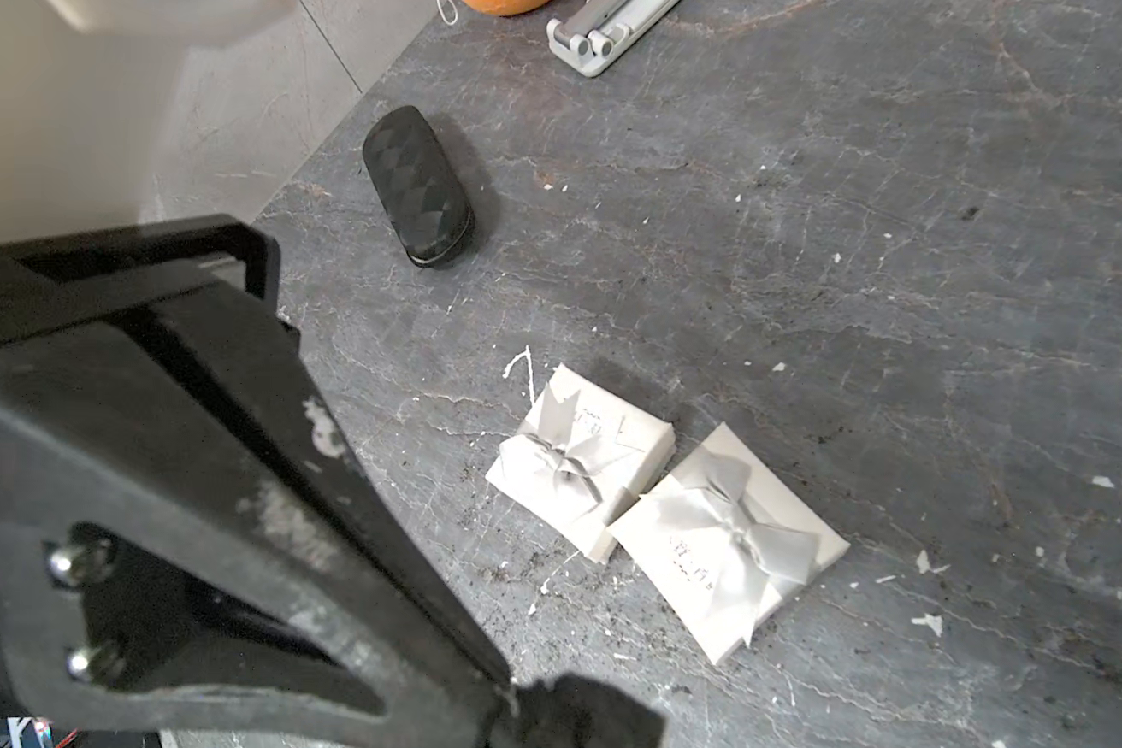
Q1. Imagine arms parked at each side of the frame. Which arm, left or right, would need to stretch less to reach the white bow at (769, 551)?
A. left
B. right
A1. B

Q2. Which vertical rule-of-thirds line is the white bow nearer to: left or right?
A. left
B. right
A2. B

